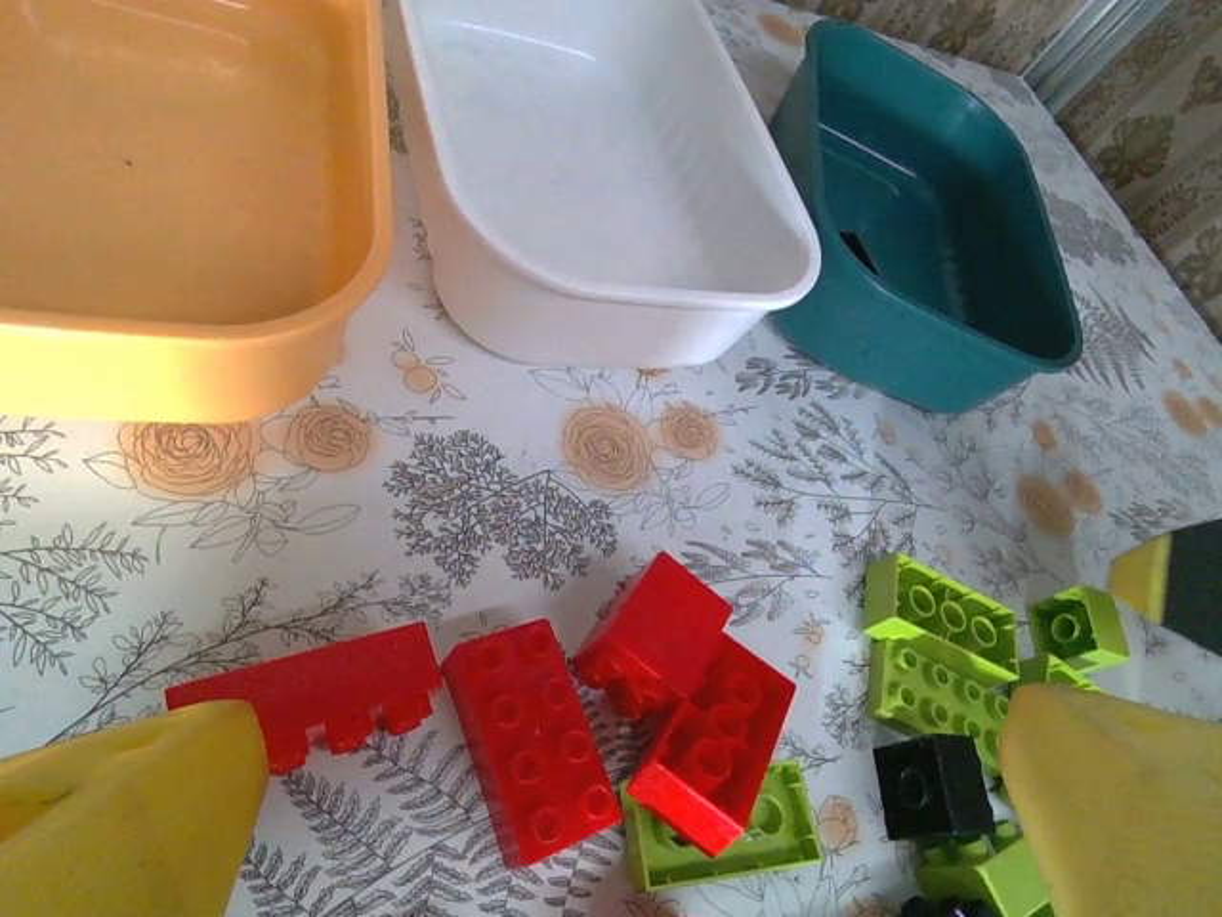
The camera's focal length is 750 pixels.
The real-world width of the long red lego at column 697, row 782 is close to 1.3 in.
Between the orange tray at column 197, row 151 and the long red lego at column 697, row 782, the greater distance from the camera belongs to the orange tray.
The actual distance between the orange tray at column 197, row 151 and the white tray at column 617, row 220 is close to 7.2 in.
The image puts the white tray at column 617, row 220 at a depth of 14.6 in.
